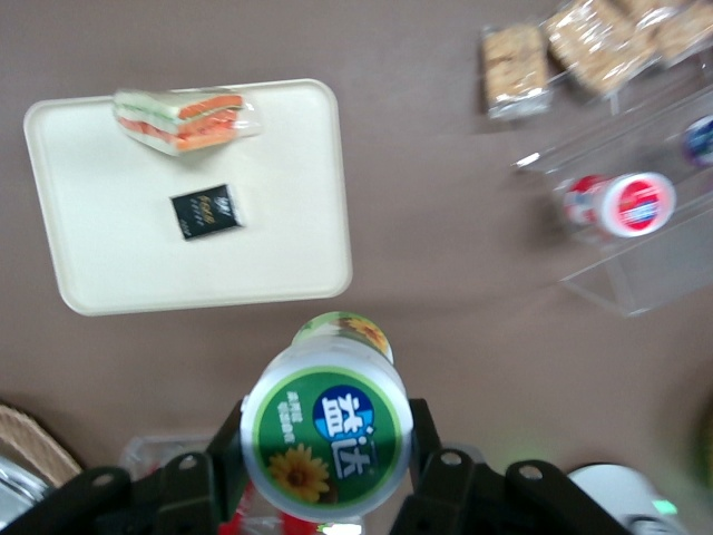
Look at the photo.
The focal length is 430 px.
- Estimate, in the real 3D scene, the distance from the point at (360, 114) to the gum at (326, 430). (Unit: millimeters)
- 459 mm
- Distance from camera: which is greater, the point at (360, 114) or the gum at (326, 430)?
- the point at (360, 114)
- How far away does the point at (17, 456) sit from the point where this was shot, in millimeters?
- 574 mm
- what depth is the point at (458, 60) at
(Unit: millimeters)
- 508 mm
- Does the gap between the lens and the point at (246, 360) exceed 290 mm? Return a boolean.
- true
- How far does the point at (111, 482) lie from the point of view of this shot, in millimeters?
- 99 mm
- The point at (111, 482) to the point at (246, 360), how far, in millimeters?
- 500 mm
